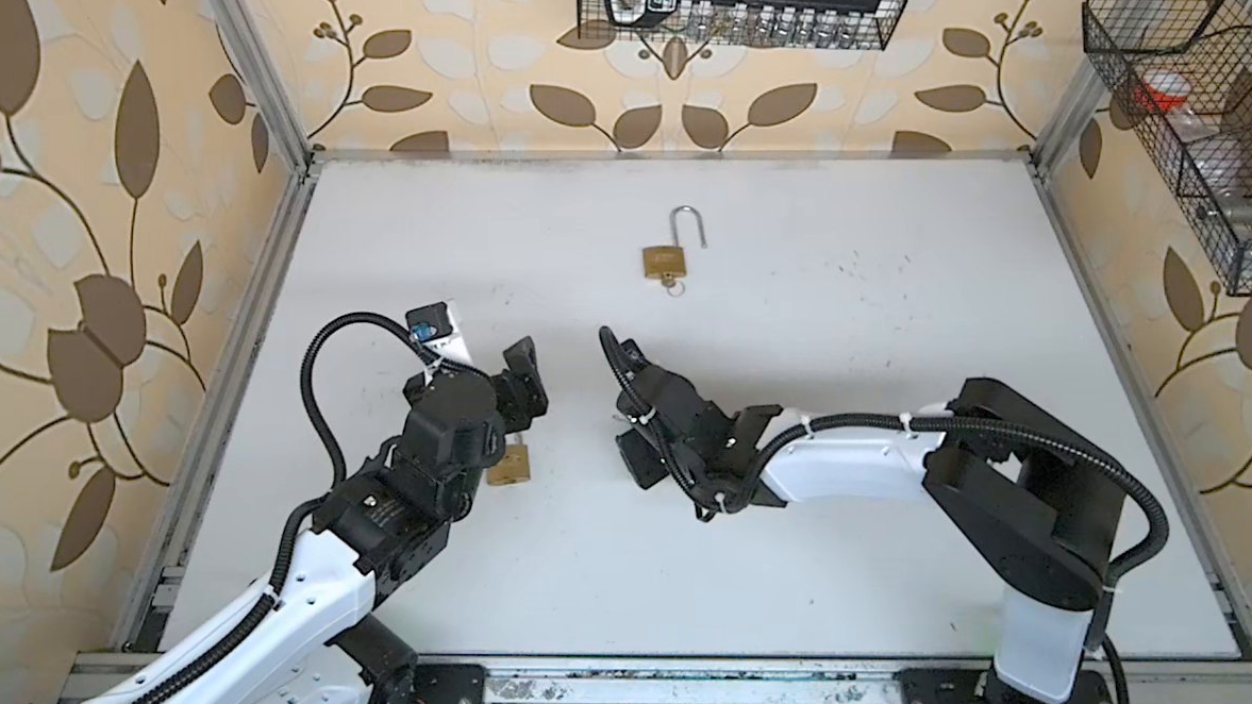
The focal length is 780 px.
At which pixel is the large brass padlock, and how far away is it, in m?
(660, 258), 1.084 m
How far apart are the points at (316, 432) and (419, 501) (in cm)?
13.0
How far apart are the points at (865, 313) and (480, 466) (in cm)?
59.5
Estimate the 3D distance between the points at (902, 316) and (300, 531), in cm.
78.4
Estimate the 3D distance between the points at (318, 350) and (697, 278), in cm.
53.7
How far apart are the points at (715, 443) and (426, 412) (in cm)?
27.1
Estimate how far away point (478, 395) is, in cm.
61.0
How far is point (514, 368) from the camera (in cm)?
73.1
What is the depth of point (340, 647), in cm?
64.9
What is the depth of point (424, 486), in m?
0.60
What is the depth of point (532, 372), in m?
0.73
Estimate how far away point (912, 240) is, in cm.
111.7
